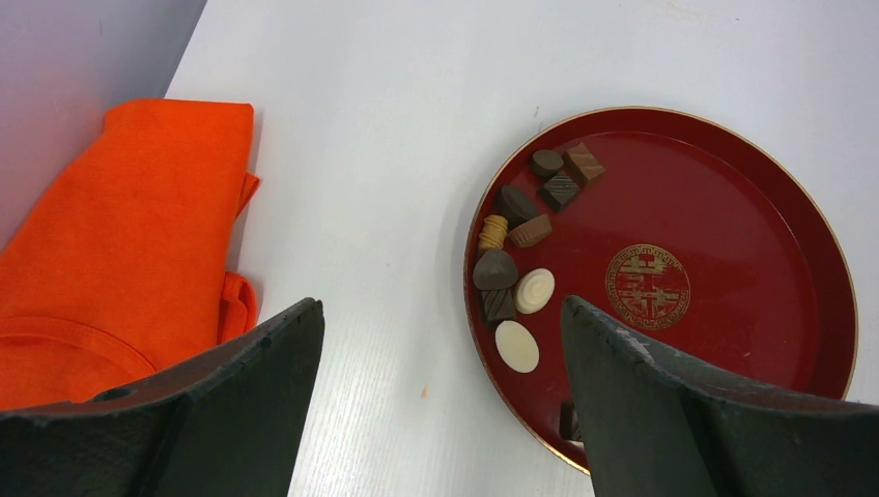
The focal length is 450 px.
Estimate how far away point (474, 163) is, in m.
0.388
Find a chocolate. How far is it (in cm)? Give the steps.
Pixel: (560, 191)
Edge pixels: (547, 203), (571, 179)
Size in the image = √((571 − 547)² + (203 − 179)²) = 34 px
Actual size ≈ 2.8 cm
Distance from the camera = focal length × actual size / size in the image = 450 × 2.8 / 34 = 37.1 cm
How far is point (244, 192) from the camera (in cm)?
36.4
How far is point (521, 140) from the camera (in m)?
0.396
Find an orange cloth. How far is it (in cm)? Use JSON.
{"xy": [123, 299], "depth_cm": 32.4}
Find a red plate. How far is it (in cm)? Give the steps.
Pixel: (697, 207)
Edge pixels: (471, 324), (826, 223)
Size in the image = √((826 − 471)² + (324 − 223)²) = 369 px
Actual size ≈ 30.1 cm
Distance from the camera = focal length × actual size / size in the image = 450 × 30.1 / 369 = 36.7 cm
